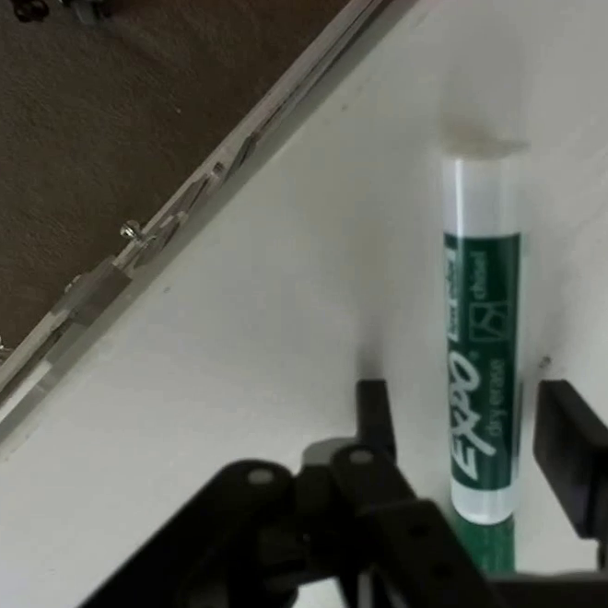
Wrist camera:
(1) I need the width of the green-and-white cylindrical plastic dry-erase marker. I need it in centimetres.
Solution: About 1.6 cm.
